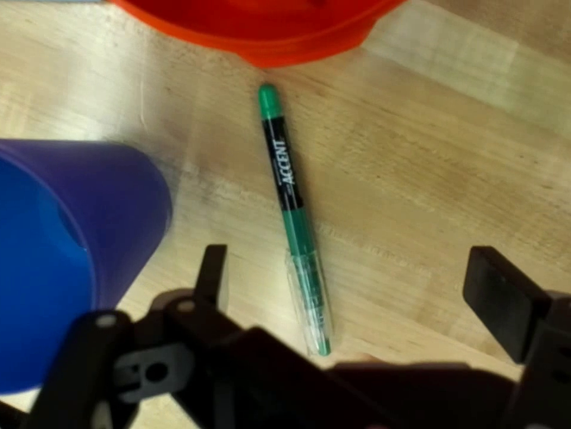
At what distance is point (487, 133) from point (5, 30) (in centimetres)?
22.8

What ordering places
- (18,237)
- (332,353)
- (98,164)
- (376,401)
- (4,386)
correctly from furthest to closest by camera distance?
(332,353), (18,237), (98,164), (4,386), (376,401)

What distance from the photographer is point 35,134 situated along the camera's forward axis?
0.21 m

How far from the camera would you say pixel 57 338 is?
0.522ft

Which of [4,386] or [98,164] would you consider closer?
[4,386]

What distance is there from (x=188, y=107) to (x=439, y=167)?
119 mm

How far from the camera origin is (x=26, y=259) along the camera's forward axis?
0.19 metres

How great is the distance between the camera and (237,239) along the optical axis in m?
0.22

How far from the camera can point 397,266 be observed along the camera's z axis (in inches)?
8.38

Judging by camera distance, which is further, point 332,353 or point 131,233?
point 332,353

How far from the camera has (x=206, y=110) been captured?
203 mm

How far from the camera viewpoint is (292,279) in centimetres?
21.2

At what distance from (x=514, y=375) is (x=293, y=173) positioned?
150 mm

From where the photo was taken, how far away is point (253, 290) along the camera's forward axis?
0.732 feet

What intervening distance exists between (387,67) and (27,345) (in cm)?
18.1

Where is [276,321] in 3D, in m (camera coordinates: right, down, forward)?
(-0.005, 0.055, 0.226)

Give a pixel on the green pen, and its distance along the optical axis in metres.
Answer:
(287,173), 0.195 metres

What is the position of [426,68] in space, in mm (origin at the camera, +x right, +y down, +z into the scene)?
(61, -63, 191)

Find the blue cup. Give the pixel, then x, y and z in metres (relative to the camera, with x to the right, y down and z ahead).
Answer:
[125,184], at (-0.062, -0.012, 0.165)
